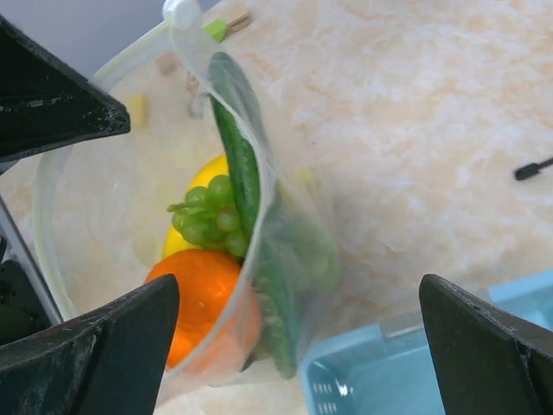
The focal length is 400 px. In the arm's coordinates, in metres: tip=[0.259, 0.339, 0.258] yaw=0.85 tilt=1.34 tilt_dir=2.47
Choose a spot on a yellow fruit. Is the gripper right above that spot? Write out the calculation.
Yellow fruit: at (176, 244)
Going straight down, the gripper lands at: (348, 356)
Offset right in the image ≈ -0.115 m
Offset up in the image ≈ 0.071 m
Image right, in the arm's axes = (cos(yaw), sin(yaw)) = (cos(0.85), sin(0.85)) = (0.660, 0.751)
Image up, in the arm's axes = (-sin(yaw), cos(yaw)) = (-0.751, 0.660)
Move = offset right × image right + offset up × image up = -0.115 × (0.660, 0.751) + 0.071 × (-0.751, 0.660) = (-0.129, -0.040) m
Target = tip + move = (0.259, 0.339) + (-0.129, -0.040) = (0.130, 0.299) m
Length of the move = √((-0.129)² + (-0.040)²) = 0.135 m
Lined up (within 0.02 m)? 0.135 ≥ 0.02, so no
